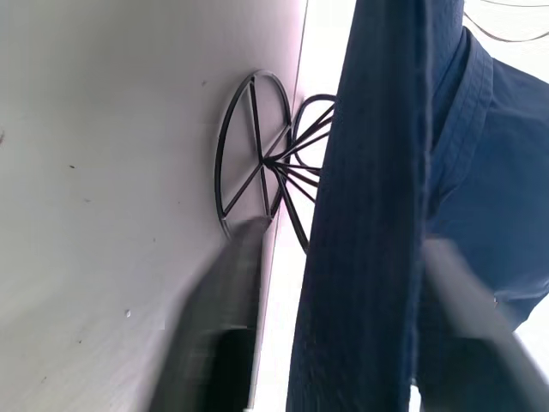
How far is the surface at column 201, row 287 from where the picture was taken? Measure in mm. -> Roughly 70 mm.
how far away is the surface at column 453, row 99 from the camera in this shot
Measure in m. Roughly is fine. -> Roughly 0.15 m.
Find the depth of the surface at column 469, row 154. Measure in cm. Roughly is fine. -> Roughly 15 cm.
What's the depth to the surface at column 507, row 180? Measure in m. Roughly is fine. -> Roughly 0.16 m.
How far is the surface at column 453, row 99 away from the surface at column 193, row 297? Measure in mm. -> Roughly 147 mm.
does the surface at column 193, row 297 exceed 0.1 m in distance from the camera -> No.
